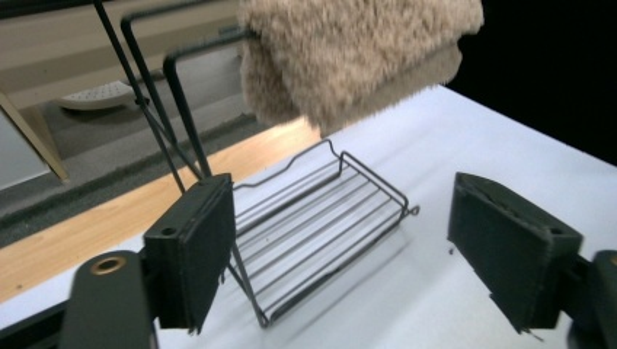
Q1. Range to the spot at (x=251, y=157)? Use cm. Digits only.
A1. 49

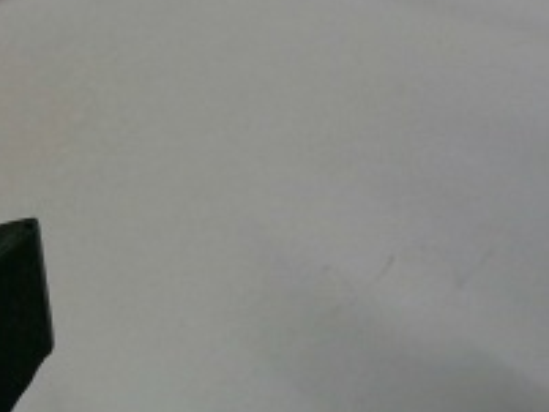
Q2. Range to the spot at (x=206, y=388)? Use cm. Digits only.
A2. 15

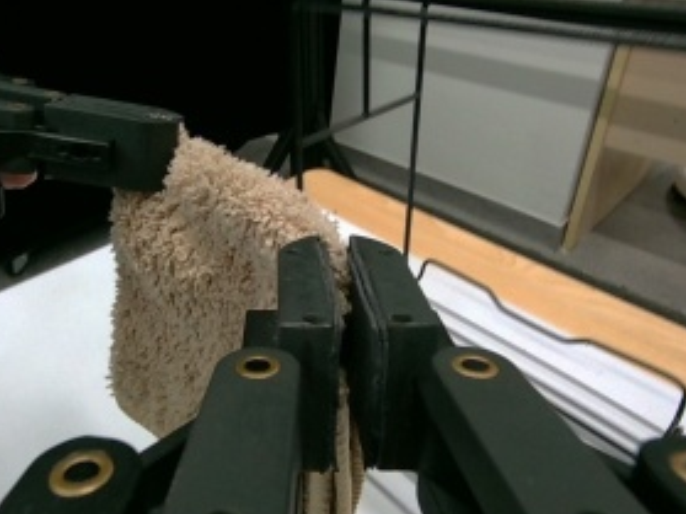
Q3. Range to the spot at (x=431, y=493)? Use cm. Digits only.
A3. 8

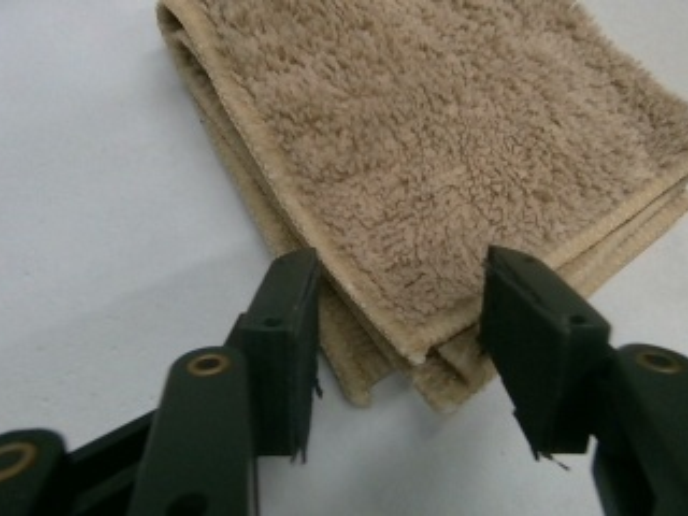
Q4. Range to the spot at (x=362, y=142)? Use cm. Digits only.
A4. 11

